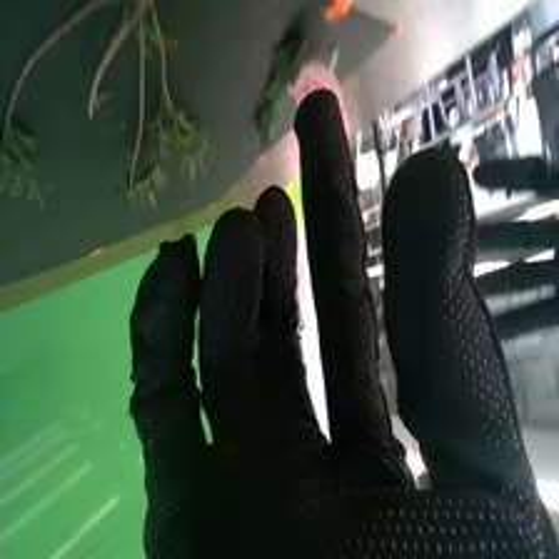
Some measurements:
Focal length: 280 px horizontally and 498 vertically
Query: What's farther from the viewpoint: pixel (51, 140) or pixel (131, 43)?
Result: pixel (51, 140)
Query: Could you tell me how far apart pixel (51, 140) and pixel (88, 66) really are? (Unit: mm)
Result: 44 mm
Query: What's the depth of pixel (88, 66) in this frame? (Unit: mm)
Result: 113 mm
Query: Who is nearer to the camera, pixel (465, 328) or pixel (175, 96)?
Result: pixel (465, 328)
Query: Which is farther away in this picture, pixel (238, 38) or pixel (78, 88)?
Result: pixel (238, 38)
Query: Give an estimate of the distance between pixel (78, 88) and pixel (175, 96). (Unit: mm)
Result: 49 mm
